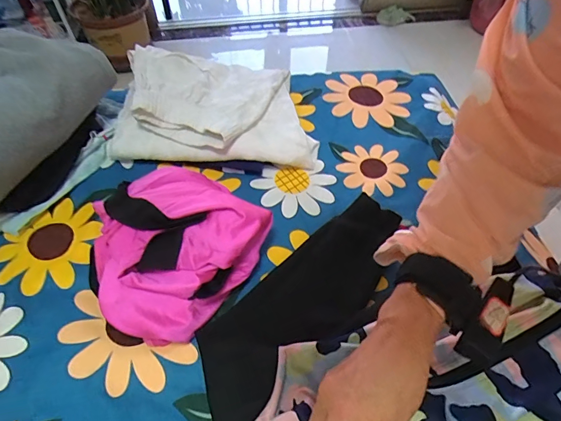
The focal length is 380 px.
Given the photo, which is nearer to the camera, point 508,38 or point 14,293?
point 508,38

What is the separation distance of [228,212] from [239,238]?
3.4cm

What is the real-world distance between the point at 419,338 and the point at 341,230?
0.735 ft

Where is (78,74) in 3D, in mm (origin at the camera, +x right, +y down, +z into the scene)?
(-290, -196, 541)

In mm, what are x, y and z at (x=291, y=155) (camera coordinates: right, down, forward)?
(16, -84, 569)

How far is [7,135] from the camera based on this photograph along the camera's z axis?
472 millimetres

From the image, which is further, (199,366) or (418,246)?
(199,366)

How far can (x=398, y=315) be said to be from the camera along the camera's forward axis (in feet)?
1.026

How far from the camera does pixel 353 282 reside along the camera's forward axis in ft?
1.567

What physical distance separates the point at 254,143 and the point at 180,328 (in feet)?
0.936

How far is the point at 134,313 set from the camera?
0.400m

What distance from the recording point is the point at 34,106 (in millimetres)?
493

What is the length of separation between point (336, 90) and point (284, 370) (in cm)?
54.5

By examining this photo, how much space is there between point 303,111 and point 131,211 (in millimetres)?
366

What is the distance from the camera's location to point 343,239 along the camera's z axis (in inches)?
19.71

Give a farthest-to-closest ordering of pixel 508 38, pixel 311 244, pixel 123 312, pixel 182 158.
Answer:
1. pixel 182 158
2. pixel 311 244
3. pixel 123 312
4. pixel 508 38

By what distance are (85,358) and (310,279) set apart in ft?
0.906

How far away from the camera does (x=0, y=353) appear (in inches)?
17.13

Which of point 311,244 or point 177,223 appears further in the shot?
point 311,244

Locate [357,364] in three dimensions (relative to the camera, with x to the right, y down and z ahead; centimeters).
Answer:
(6.4, 12.8, 31.3)

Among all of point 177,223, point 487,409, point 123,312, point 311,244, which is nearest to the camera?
point 487,409

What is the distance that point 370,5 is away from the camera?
200.2 centimetres

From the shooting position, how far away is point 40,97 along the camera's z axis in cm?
50.0
